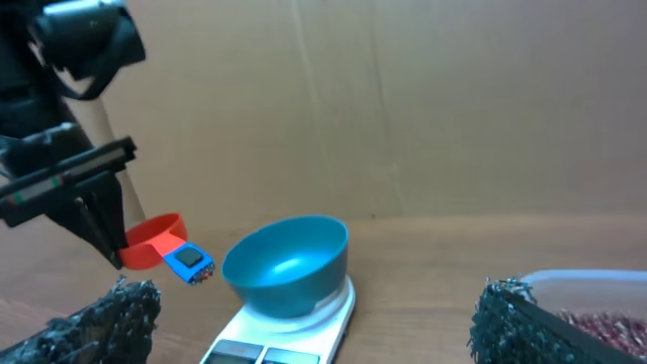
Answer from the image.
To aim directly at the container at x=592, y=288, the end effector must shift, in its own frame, down.
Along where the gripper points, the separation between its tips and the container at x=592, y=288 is 0.162 meters.
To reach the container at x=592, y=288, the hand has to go right.
